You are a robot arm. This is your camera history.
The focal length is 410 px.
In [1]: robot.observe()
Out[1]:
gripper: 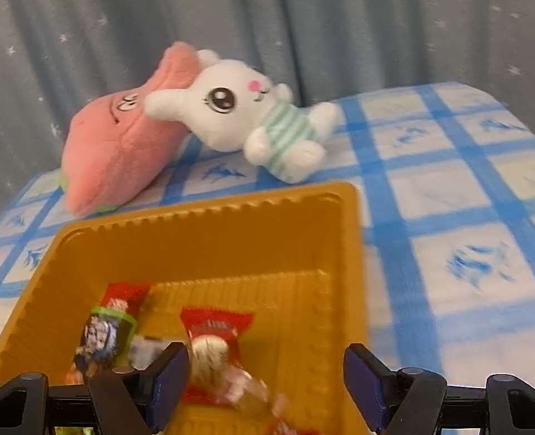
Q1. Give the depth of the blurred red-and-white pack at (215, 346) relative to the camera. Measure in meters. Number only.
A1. 0.254

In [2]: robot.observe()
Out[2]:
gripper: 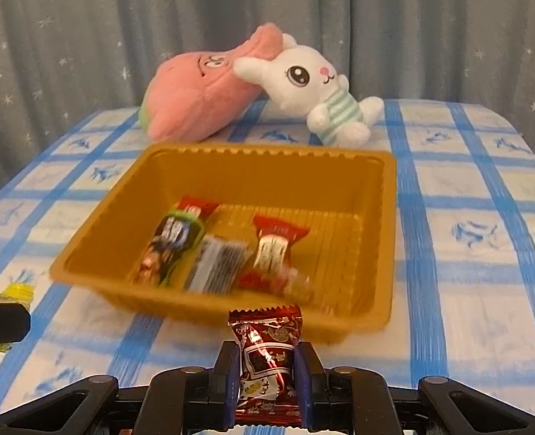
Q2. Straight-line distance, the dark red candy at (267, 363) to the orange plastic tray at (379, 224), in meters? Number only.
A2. 0.221

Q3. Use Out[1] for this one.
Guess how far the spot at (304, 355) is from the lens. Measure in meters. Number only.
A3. 0.277

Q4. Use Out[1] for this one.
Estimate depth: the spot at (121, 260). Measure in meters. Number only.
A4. 0.363

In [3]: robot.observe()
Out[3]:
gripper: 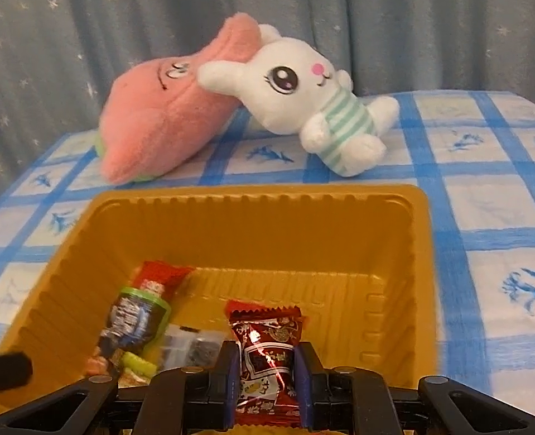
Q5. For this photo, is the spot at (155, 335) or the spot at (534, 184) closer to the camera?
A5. spot at (155, 335)

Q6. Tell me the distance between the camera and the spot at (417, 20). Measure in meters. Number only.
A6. 0.518

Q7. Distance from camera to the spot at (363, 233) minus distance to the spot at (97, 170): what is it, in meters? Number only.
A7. -0.262

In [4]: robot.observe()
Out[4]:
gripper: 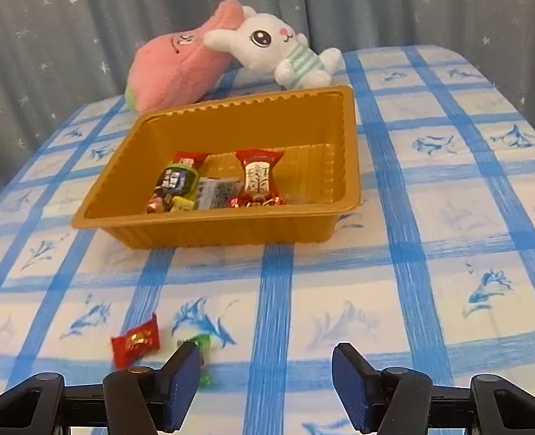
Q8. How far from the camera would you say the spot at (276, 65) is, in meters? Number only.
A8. 0.571

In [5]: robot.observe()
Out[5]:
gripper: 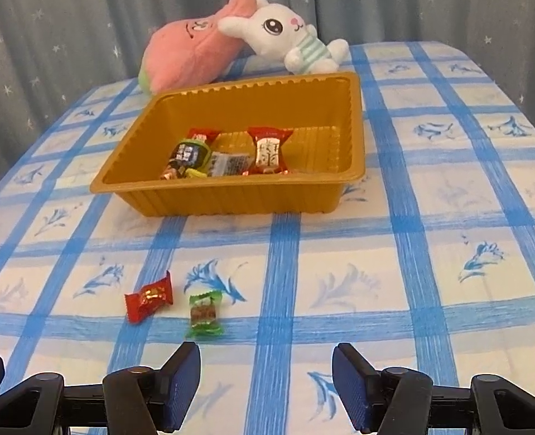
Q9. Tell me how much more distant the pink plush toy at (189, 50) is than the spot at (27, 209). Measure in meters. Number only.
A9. 0.100

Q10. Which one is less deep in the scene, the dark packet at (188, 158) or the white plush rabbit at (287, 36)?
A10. dark packet

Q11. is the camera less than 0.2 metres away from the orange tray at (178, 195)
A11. No

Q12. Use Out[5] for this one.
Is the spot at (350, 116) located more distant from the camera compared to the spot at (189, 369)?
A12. Yes

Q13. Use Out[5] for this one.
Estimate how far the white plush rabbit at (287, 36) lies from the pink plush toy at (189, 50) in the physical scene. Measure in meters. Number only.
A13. 0.158

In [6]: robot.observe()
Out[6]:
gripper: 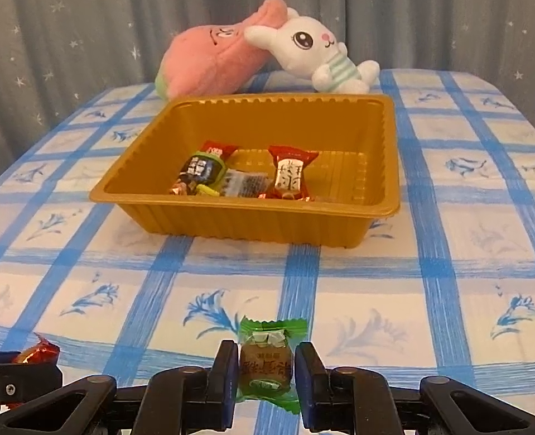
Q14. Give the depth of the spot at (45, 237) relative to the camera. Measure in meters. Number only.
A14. 0.430

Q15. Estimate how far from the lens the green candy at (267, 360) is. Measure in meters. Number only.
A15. 0.132

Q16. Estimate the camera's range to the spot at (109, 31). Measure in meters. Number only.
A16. 0.825

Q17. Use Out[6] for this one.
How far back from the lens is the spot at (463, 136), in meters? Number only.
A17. 0.513

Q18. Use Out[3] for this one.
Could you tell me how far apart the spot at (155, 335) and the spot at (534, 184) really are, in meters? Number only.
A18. 0.386

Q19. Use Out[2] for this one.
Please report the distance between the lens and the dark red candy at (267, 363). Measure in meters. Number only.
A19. 0.130

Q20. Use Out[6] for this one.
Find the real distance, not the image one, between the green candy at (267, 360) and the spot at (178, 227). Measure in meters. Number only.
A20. 0.277

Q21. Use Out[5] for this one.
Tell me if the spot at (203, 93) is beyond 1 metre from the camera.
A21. No

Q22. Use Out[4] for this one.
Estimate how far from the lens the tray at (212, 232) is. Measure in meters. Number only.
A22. 0.381

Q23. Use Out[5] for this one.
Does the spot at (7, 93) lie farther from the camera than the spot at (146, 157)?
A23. Yes

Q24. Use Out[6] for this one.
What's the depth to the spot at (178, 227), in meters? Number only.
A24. 0.393

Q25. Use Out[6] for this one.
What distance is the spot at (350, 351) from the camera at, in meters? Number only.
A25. 0.278

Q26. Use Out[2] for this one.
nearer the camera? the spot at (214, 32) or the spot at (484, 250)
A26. spot at (484, 250)

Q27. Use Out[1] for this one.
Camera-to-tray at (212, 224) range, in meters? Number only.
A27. 0.329

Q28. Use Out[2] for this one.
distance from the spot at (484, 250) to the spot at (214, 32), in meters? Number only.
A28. 0.667

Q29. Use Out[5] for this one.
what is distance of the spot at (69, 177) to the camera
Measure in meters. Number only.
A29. 0.563

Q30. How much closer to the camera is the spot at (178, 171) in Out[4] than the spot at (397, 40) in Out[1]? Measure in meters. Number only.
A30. 0.135

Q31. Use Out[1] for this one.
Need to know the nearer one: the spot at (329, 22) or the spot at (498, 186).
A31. spot at (498, 186)

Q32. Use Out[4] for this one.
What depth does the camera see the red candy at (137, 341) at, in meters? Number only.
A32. 0.313

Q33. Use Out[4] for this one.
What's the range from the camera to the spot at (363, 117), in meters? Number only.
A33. 0.548

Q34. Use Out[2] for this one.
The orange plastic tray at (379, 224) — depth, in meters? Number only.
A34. 0.328

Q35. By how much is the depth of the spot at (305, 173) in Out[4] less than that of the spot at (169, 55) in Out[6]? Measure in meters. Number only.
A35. 0.153

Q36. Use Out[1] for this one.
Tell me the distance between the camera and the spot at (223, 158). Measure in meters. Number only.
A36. 0.553

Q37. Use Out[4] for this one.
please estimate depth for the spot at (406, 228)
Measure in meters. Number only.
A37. 0.375

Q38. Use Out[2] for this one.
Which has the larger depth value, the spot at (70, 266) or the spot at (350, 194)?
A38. spot at (350, 194)

